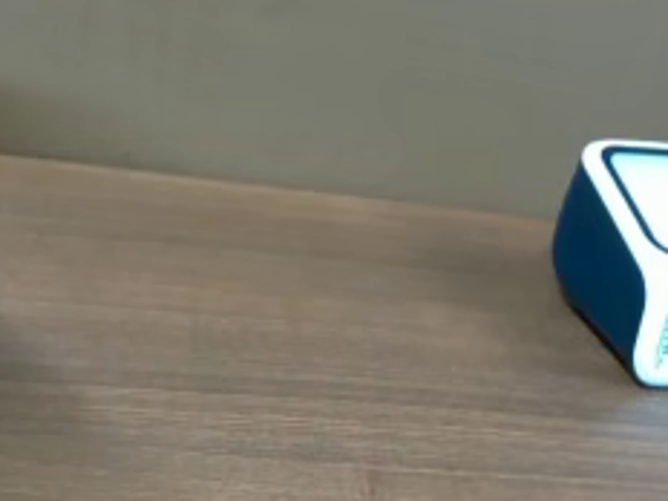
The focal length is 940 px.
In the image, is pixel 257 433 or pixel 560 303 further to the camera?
pixel 560 303

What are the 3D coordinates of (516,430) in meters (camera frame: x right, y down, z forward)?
(0.082, 0.082, 0.434)

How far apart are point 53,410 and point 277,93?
293 millimetres

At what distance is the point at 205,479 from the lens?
1.189ft

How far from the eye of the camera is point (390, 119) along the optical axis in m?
0.623

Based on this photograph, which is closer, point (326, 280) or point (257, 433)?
point (257, 433)

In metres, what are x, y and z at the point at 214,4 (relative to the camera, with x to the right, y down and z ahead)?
(-0.074, -0.151, 0.575)

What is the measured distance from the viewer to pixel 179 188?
600 millimetres

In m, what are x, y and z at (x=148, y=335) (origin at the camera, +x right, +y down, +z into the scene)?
(-0.090, 0.041, 0.444)

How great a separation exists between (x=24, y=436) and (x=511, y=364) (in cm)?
24.6

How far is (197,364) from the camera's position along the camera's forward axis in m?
0.432

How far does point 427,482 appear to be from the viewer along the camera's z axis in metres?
0.388

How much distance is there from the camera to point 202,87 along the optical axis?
60.1 cm

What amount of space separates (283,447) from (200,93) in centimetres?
28.7

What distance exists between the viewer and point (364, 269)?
1.794 ft

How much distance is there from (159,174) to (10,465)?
30.6 cm

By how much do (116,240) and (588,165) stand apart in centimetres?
26.2

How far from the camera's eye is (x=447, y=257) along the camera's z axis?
1.910 feet

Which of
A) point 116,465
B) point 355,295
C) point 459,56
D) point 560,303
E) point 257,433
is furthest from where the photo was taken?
point 459,56

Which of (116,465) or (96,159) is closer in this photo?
(116,465)

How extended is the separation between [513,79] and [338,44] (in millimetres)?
116

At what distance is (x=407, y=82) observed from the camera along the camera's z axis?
61.3 cm

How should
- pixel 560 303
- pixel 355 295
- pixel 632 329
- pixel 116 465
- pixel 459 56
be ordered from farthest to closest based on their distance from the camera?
pixel 459 56 → pixel 560 303 → pixel 355 295 → pixel 632 329 → pixel 116 465
